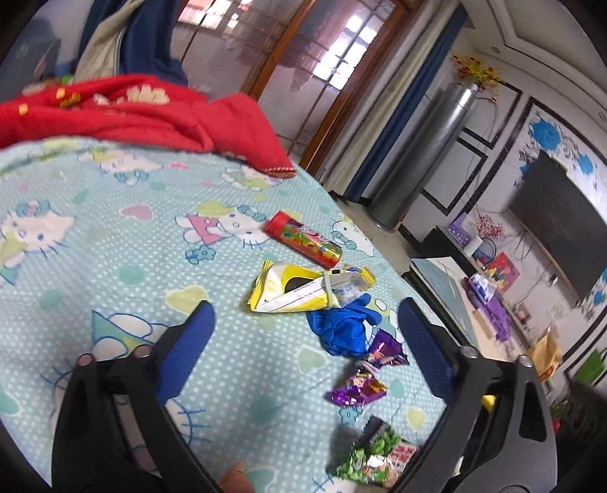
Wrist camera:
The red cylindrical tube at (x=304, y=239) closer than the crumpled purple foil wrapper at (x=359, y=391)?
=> No.
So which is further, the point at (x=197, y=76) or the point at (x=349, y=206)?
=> The point at (x=349, y=206).
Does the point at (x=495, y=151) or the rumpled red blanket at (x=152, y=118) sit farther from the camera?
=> The point at (x=495, y=151).
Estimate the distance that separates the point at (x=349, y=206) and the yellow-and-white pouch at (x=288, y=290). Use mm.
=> About 2183 millimetres.
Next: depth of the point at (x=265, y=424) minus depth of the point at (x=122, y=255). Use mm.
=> About -37 millimetres.
